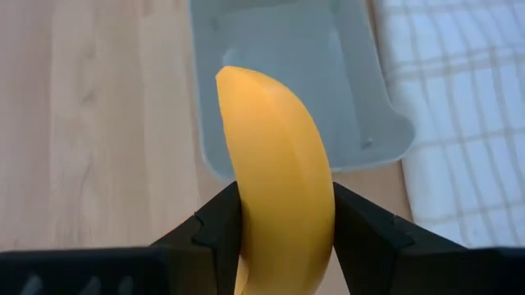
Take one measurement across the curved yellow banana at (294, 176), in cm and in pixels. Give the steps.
Real size ≈ 2.9 cm
Opposite edges: (238, 184), (330, 172)
Size in the image = sqrt((330 - 238)^2 + (184 - 172)^2) = 93 px
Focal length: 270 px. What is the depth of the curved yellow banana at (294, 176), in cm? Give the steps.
Distance = focal length * real size / size in the image = 270 * 2.9 / 93 = 8.4 cm
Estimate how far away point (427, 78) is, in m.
0.234
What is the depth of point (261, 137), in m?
0.081
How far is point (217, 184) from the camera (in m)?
0.243
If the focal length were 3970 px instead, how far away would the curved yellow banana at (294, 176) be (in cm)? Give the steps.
Distance = focal length * real size / size in the image = 3970 * 2.9 / 93 = 123.8 cm
